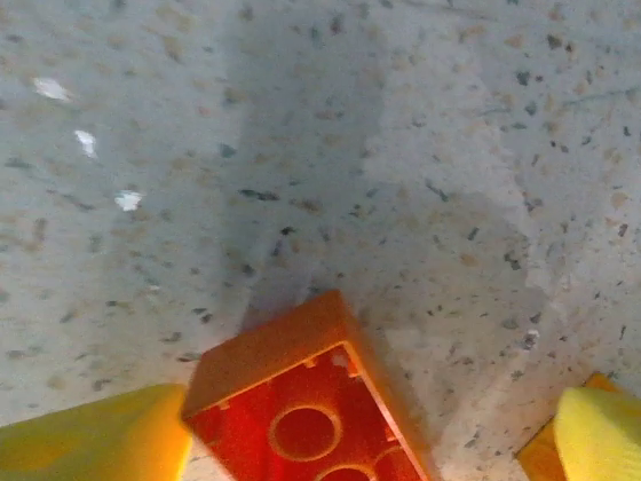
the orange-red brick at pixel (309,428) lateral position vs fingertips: Left 0.5 inches
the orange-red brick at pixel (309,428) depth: 3.3 inches
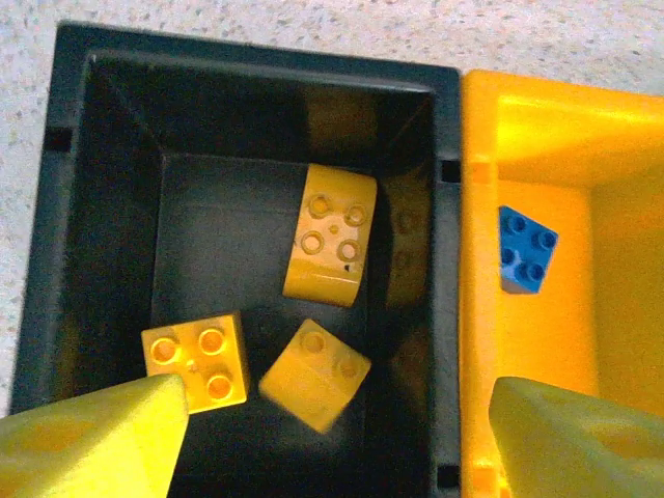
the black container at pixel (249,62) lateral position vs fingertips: Left 1.1 inches
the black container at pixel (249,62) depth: 4.7 inches
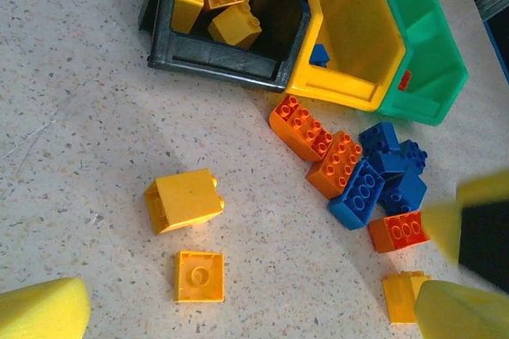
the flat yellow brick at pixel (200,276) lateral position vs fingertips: Left 1.3 inches
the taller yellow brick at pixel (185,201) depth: 8.3 inches
